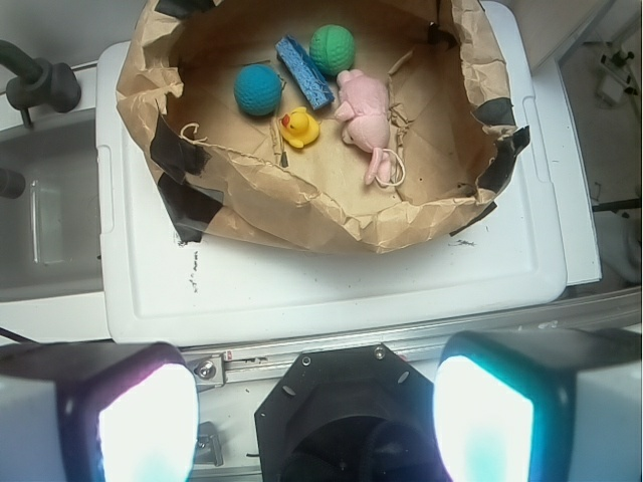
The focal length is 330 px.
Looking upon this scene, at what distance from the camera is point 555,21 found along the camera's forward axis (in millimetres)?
248

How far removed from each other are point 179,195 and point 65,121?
0.20 meters

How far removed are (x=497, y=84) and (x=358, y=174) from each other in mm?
131

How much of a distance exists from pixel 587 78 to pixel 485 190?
1307 mm

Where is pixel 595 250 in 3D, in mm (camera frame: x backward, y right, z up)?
(-290, 273, -4)

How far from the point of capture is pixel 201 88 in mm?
303

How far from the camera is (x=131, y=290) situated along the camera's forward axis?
0.30 m

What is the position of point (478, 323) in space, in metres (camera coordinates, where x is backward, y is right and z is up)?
(-0.288, 0.154, -0.069)

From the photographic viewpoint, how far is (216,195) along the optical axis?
207mm

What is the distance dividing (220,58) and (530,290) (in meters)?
0.35

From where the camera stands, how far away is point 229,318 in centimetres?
29.3

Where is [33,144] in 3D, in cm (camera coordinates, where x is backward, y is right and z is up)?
(-32.7, -28.9, 10.8)

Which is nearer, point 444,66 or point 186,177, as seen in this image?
point 186,177

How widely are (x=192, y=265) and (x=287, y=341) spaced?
109 mm

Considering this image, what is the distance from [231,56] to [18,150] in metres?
0.25

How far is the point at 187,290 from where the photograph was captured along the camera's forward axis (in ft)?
0.97

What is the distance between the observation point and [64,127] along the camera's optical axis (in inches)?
12.78

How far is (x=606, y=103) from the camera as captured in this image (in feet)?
3.27

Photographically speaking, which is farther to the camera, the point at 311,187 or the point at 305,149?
the point at 305,149

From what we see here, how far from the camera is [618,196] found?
3.164 ft
